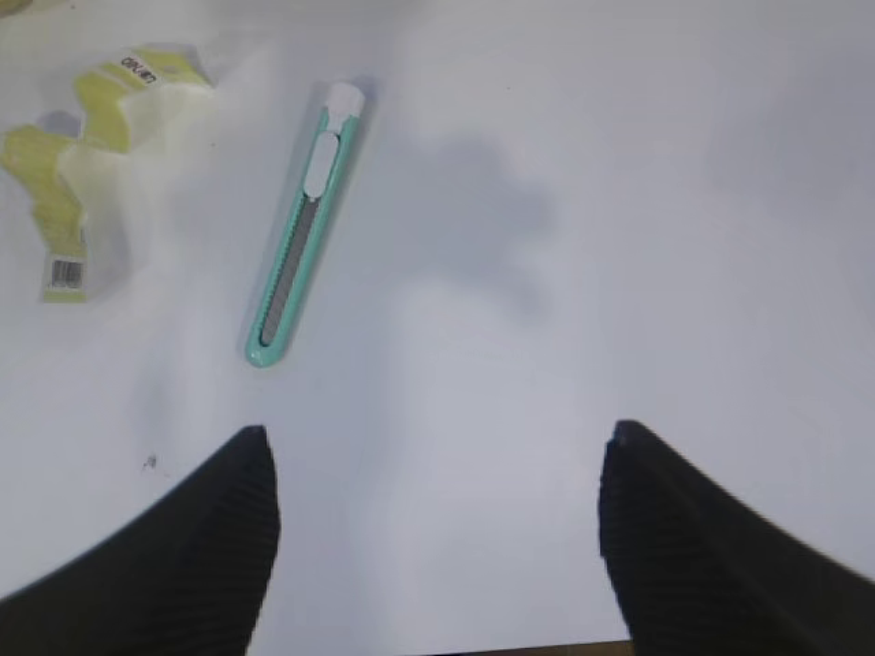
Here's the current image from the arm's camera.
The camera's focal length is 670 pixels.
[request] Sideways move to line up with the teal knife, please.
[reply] left: 0.053 meters
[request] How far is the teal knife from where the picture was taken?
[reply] 0.288 meters
